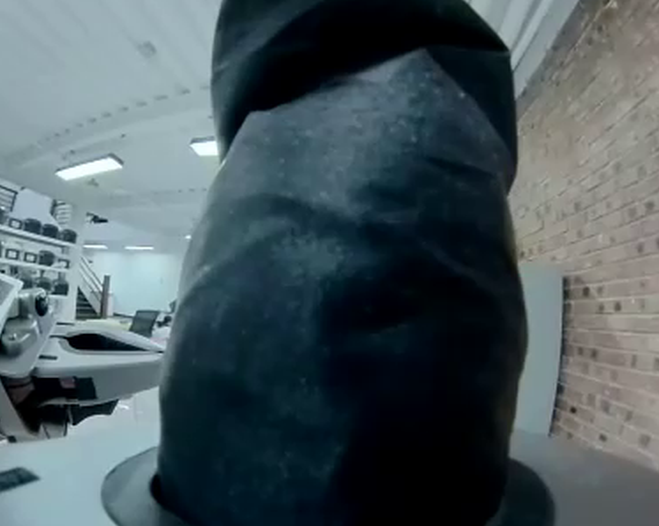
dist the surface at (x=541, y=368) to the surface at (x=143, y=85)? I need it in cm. Around 313.2 centimeters.
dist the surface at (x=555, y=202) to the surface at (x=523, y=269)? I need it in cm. Around 44.3 centimeters.
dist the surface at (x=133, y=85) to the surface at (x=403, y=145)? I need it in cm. Around 270.8 centimeters.
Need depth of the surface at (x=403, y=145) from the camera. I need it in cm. About 6.5 centimeters.
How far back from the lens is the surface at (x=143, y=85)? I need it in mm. 1691 millimeters from the camera.
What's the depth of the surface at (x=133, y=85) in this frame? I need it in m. The surface at (x=133, y=85) sits about 1.666 meters away.
